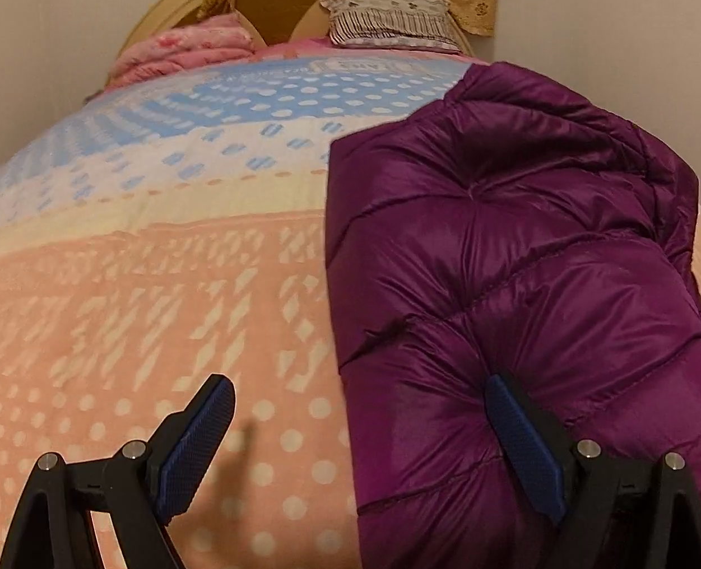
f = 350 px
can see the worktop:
no
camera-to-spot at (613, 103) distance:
44 inches
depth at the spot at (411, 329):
5 inches
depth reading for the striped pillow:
44 inches
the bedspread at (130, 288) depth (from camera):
8 inches
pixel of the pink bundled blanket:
(181, 49)
